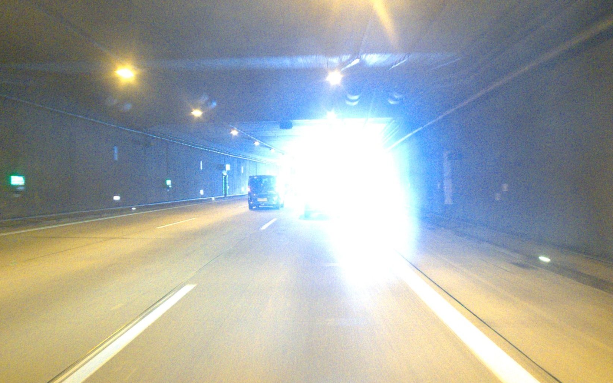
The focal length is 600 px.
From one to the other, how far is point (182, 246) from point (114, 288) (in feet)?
19.5

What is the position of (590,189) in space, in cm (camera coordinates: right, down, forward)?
(559, -4, 1166)

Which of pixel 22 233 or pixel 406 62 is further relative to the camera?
pixel 406 62

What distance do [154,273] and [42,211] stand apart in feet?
51.0

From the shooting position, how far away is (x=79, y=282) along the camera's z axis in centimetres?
917

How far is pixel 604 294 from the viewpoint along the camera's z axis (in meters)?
8.49

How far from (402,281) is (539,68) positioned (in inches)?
279

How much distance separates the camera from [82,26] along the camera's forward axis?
548 inches

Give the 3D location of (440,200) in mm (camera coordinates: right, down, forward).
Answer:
(5969, 366, 26565)

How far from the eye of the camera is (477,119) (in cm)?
1971

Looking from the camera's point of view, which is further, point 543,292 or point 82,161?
point 82,161

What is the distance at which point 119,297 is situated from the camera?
8.18 metres

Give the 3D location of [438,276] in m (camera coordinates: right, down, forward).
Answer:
(2.24, 1.37, 10.11)

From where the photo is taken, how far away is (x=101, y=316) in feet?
22.6

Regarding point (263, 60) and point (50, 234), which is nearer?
point (50, 234)

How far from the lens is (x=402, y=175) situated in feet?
134

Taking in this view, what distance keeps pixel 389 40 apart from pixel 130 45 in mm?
6835

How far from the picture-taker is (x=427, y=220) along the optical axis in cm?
2430

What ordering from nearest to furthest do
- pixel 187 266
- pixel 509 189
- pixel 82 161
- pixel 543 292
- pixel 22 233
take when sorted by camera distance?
pixel 543 292, pixel 187 266, pixel 509 189, pixel 22 233, pixel 82 161

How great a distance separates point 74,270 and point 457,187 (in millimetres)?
16103

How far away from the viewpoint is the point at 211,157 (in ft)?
183

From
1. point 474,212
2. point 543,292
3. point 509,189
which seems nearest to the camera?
point 543,292

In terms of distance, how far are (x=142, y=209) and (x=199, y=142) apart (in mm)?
16916
